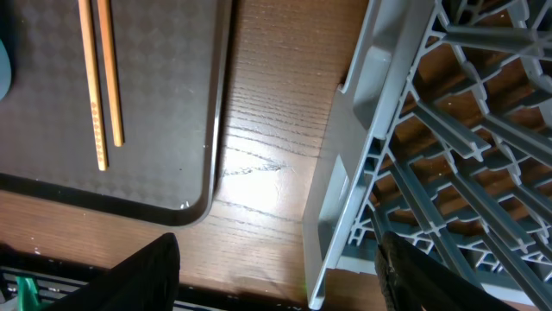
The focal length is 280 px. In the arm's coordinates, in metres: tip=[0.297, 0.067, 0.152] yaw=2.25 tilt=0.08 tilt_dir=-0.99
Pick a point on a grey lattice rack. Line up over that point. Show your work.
Grey lattice rack: pixel (498, 257)
Going straight down, the gripper lands at: (290, 117)
Gap right in the image ≈ 0.183 m
Gap up in the image ≈ -0.108 m
Image right, in the arm's axes = (cos(yaw), sin(yaw)) = (cos(2.25), sin(2.25)) = (-0.628, 0.778)
Image up, in the arm's axes = (-sin(yaw), cos(yaw)) = (-0.778, -0.628)
Move = gap right * image right + gap up * image up = 0.183 * (-0.628, 0.778) + (-0.108) * (-0.778, -0.628) = (-0.031, 0.210) m
Goal = tip + move = (0.297, 0.067) + (-0.031, 0.210) = (0.266, 0.277) m
Distance to move = sqrt((-0.031)^2 + 0.210^2) = 0.212 m
Lined up to begin with (within 0.02 m)? 0.212 >= 0.02, so no
